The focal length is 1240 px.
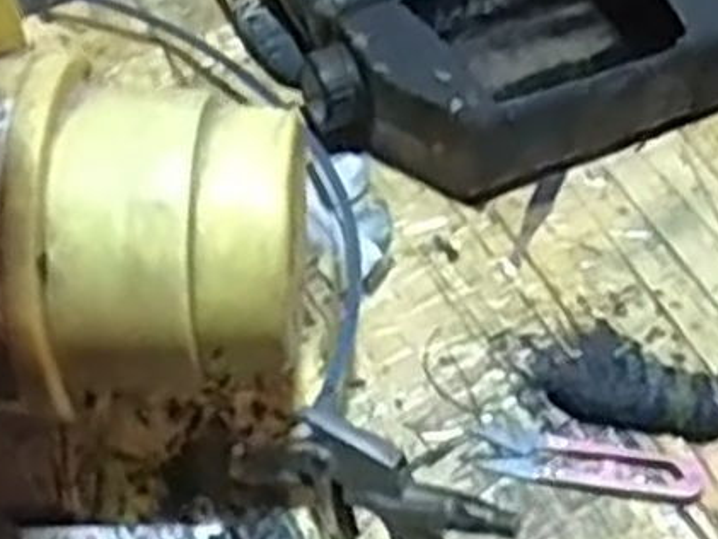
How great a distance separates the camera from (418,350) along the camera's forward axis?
0.586 metres

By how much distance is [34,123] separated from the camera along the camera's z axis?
0.373 meters

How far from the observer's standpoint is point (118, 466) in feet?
1.600

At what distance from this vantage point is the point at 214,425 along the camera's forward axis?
496 millimetres

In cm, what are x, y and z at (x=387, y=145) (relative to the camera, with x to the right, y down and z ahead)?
(1.5, -6.4, 64.4)

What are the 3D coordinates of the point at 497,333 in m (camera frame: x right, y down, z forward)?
(0.066, 0.031, 0.590)

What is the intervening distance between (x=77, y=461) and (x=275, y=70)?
307 mm

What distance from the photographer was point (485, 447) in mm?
550

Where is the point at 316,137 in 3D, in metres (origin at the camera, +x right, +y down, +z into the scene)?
(-0.023, -0.070, 0.653)

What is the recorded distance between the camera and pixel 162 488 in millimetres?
482

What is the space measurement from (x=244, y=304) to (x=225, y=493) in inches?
4.71

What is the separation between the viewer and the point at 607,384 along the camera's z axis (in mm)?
550

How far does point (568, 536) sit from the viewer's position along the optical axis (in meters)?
0.523

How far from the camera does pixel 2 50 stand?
1.331 ft
